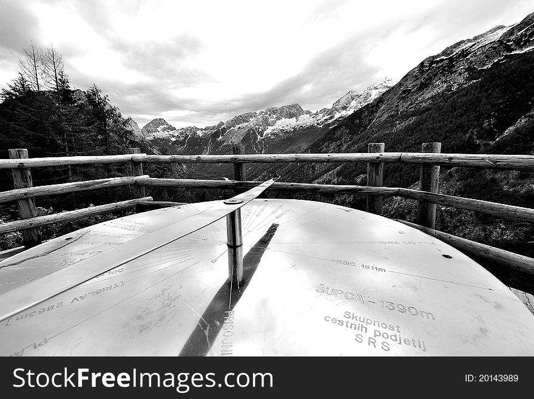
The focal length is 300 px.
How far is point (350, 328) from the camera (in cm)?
129.3
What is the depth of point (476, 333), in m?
1.276
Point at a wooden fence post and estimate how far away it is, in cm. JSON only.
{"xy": [25, 203], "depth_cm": 318.7}
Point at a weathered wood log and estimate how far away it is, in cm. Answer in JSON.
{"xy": [273, 186], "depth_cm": 365.4}
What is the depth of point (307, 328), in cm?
129.5
